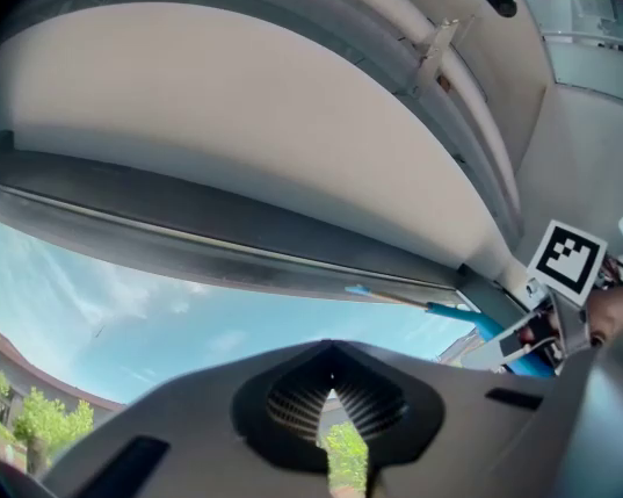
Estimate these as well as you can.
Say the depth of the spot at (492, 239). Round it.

62 centimetres

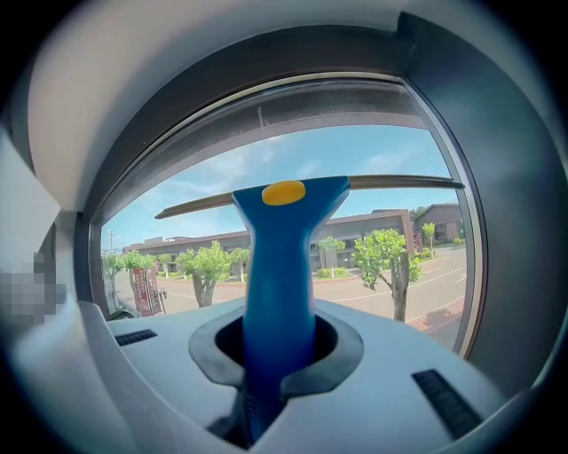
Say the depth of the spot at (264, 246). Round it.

8 centimetres

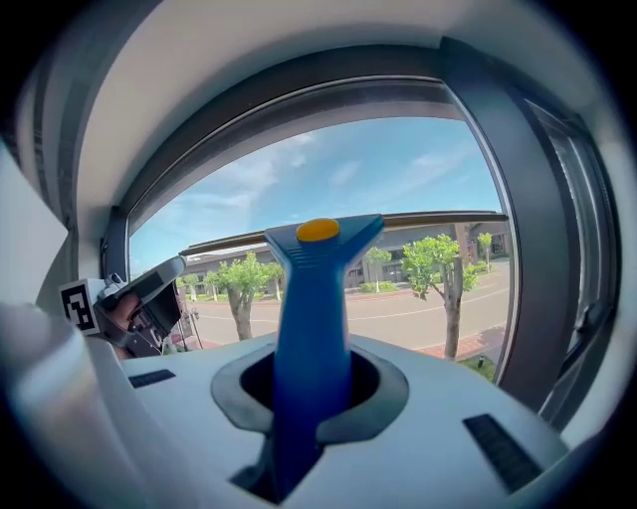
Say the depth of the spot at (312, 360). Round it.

6 centimetres

